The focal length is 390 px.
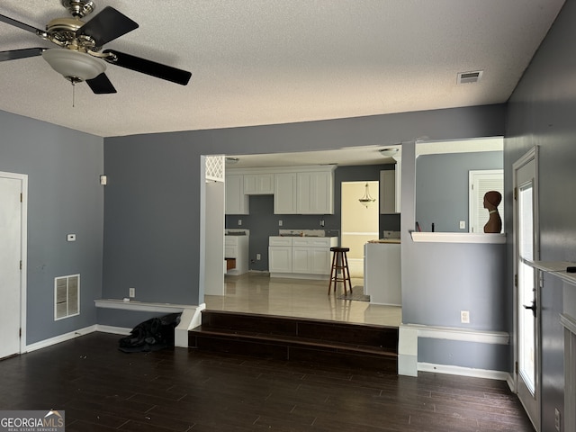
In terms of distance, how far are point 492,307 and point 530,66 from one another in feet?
7.19

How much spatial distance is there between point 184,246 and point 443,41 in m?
3.63

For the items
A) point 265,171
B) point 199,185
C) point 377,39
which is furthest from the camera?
point 265,171

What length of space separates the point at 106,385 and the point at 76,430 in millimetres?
771

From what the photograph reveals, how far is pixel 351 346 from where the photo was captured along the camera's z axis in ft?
13.4

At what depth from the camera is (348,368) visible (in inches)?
155

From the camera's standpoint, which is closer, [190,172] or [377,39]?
[377,39]

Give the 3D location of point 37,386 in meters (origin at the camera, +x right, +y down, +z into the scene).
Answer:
(-2.18, 1.48, 3.42)

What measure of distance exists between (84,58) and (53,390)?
2832mm

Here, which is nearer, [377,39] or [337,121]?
[377,39]

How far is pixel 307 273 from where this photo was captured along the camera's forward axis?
786cm

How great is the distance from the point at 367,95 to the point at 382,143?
723 mm

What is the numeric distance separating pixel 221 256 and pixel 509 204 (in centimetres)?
406

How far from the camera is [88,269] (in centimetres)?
508

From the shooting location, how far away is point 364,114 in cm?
415

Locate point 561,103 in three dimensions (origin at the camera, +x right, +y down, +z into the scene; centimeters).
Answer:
(148, -61, 213)

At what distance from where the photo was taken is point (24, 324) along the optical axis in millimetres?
4250

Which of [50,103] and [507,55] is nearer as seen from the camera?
[507,55]

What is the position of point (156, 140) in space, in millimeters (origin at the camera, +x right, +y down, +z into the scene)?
(-1696, -967, 5062)

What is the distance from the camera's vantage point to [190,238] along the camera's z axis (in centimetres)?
488

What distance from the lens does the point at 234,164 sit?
7.96m

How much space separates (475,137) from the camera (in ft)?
12.6

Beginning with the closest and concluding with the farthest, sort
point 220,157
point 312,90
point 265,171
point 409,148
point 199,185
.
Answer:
point 312,90 < point 409,148 < point 199,185 < point 220,157 < point 265,171
